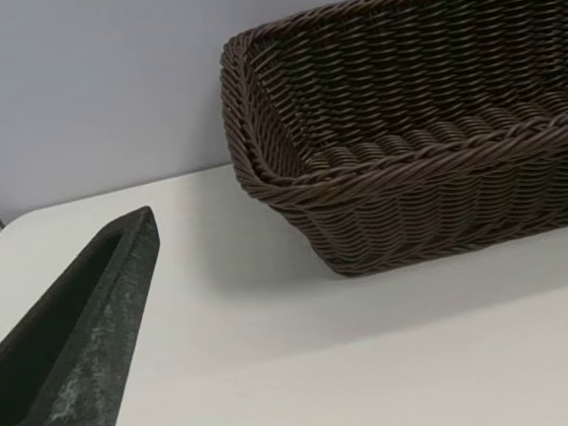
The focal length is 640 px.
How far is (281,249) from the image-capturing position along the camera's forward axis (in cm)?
43.0

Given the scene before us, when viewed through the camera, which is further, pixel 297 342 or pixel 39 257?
pixel 39 257

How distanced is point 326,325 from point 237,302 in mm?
64

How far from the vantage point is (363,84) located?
1.550ft

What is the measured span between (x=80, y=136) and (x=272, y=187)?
24.7 centimetres

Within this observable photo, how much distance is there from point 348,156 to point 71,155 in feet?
0.709

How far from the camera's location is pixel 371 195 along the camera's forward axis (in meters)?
0.311

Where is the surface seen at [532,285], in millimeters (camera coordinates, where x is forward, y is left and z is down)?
(352, -143, 41)

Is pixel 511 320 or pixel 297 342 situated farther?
pixel 297 342

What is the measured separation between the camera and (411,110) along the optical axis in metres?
0.483

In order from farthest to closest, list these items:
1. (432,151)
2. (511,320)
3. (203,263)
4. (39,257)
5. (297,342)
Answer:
(39,257) → (203,263) → (297,342) → (511,320) → (432,151)

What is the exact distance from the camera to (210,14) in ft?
1.491

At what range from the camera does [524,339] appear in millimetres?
327

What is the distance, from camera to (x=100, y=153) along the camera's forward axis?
51.4 cm

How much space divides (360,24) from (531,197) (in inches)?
7.13

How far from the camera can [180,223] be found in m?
0.480

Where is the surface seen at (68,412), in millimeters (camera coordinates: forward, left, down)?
(81, 27, 25)

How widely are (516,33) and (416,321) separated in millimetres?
241

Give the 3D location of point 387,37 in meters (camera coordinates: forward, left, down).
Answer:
(0.456, -0.075, -0.125)

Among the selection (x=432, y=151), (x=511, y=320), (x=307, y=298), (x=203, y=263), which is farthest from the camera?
(x=203, y=263)

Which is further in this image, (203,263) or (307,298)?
(203,263)

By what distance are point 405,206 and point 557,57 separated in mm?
229

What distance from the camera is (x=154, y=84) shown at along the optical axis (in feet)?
1.584
